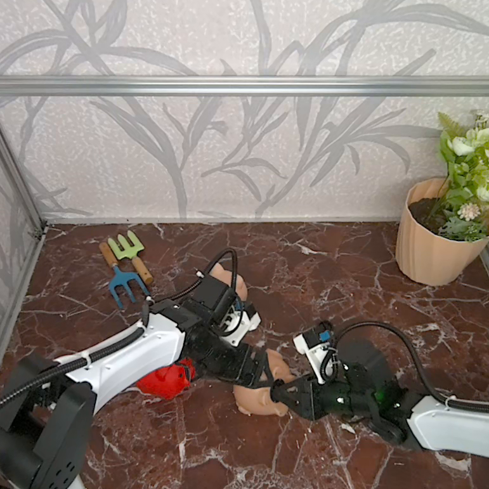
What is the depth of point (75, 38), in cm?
90.3
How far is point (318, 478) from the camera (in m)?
0.827
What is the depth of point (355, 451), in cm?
86.1
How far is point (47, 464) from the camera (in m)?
0.450
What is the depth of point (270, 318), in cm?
104.8
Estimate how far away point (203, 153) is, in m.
1.115
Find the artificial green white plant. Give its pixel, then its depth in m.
(485, 172), 0.889 m
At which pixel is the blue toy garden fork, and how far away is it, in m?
(118, 278), 1.100 m
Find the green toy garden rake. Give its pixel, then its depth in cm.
(132, 251), 115.5 cm
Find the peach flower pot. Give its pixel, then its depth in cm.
(425, 255), 100.4 cm
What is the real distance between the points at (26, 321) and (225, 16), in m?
0.762
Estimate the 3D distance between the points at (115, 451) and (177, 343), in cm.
37.2
